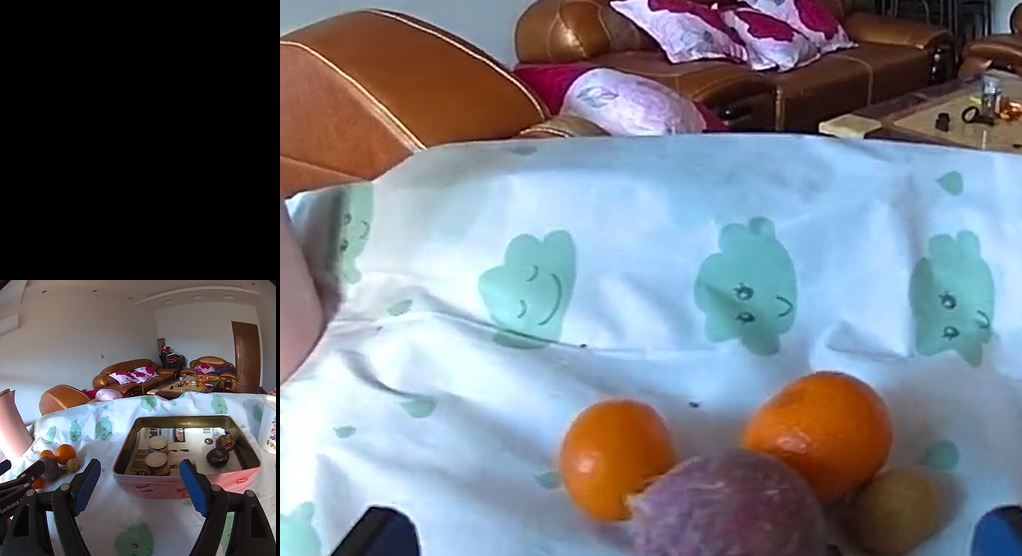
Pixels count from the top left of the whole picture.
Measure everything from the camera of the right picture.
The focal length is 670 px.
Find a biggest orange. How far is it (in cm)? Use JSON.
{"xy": [820, 435], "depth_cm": 18.3}
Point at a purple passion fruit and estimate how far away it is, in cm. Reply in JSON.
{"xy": [728, 543], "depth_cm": 14.6}
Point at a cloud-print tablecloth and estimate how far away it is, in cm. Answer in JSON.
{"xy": [820, 253], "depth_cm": 28.3}
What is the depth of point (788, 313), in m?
0.28
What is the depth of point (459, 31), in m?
2.25
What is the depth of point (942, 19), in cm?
349.8
